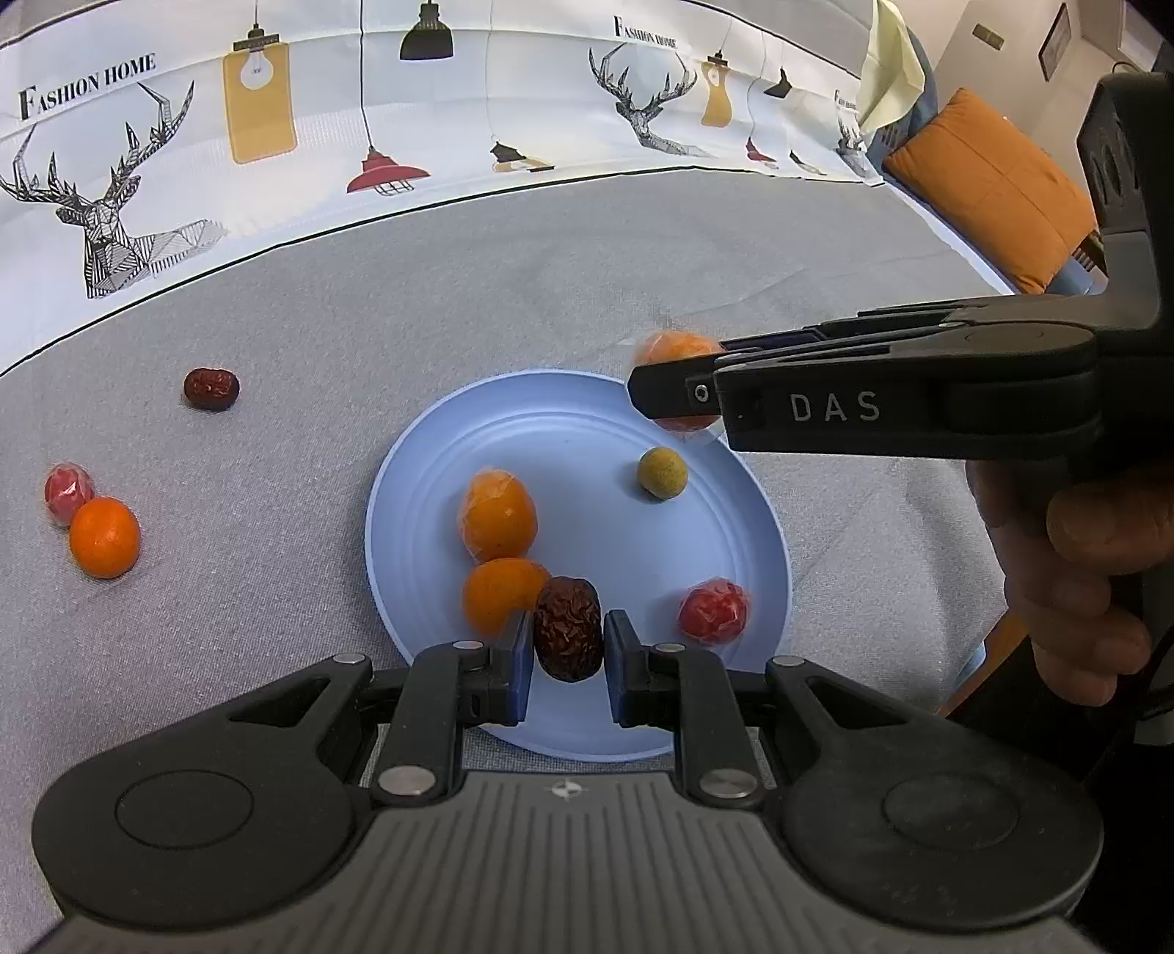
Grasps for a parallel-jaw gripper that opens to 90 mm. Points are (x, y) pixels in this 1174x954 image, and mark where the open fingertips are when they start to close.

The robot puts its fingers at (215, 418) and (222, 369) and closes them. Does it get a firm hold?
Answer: Yes

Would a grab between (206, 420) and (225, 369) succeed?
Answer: Yes

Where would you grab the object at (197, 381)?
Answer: [[194, 428], [225, 362]]

